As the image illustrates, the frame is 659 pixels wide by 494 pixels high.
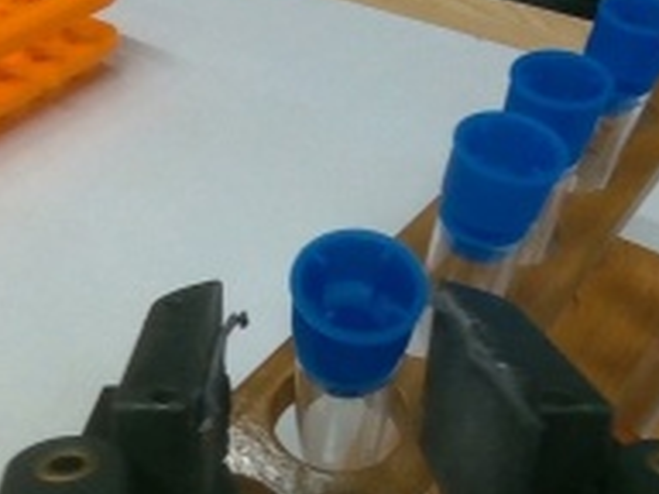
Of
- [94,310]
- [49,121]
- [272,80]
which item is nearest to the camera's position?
[94,310]

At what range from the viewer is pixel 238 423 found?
4.77 inches

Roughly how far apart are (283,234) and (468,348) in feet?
0.679

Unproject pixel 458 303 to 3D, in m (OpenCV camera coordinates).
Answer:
(0.016, 0.007, 0.097)

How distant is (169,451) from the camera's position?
73 millimetres

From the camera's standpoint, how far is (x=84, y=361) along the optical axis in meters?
0.238

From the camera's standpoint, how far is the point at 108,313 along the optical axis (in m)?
0.255

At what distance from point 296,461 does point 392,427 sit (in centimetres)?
1.9

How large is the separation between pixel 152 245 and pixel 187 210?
2.4 cm

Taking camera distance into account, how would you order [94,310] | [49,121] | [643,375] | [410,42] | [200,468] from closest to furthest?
[200,468]
[643,375]
[94,310]
[49,121]
[410,42]

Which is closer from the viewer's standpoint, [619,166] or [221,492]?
[221,492]

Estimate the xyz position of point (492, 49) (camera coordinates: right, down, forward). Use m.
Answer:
(0.083, -0.101, 0.406)

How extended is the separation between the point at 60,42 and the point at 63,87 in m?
0.023

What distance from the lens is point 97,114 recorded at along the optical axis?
35.0 centimetres

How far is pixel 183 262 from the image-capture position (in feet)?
0.906

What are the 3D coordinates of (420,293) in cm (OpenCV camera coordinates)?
(0.9, 0.5, 7.4)

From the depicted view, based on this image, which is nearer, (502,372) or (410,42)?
(502,372)

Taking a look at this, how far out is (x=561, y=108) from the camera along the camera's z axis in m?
0.123

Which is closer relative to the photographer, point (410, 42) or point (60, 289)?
point (60, 289)

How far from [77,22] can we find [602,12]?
0.263m

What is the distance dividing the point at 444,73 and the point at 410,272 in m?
0.325

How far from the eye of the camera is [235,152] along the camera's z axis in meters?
0.330

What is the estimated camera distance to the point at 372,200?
1.006 feet
